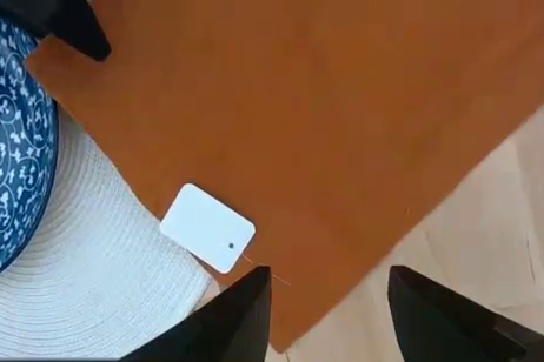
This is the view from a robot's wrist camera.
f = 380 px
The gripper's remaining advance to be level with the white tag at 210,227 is 0.113 m.
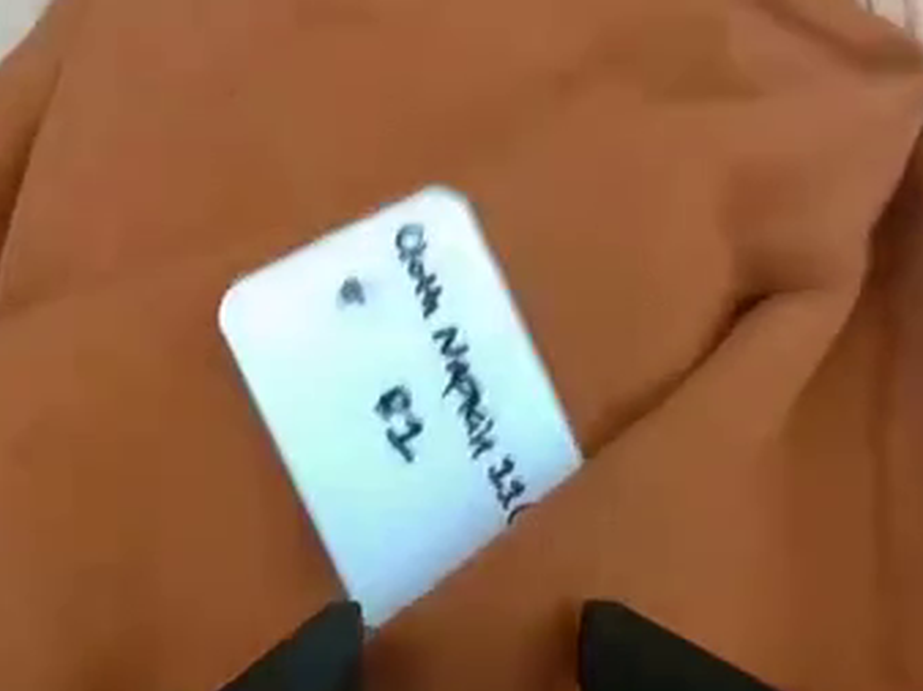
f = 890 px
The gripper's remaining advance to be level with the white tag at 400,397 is 0.017 m.
